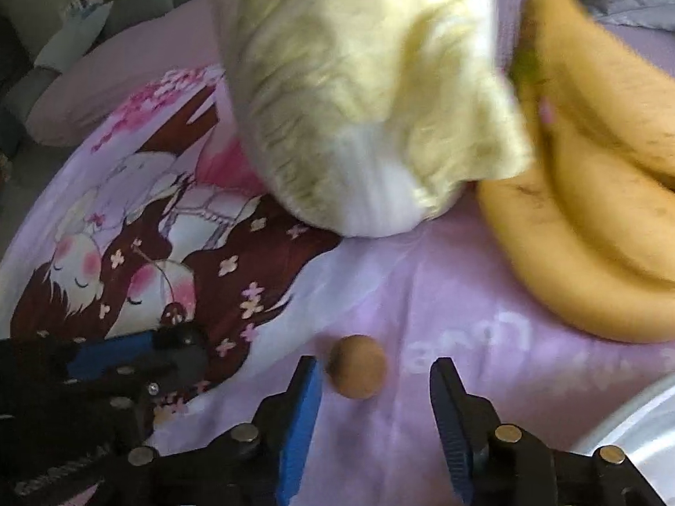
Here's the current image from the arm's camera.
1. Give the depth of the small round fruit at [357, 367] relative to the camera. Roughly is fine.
Roughly 5 inches.
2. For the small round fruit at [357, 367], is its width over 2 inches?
No.
